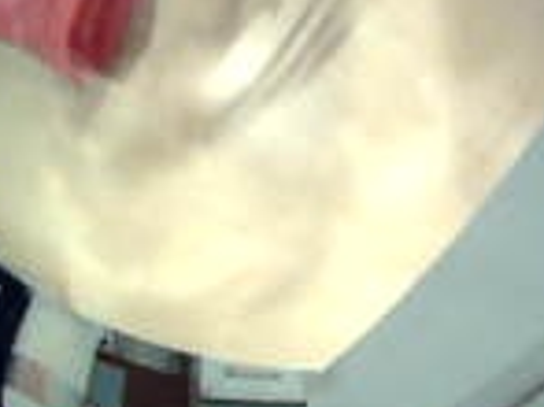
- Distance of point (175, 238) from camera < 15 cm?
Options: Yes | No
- No
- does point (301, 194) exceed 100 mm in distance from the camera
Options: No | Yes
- Yes
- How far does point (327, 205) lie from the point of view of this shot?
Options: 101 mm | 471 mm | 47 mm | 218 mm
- 218 mm
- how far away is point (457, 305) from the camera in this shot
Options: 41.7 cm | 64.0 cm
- 64.0 cm
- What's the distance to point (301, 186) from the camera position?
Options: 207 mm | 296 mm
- 207 mm
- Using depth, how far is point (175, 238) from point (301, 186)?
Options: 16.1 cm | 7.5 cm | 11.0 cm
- 11.0 cm
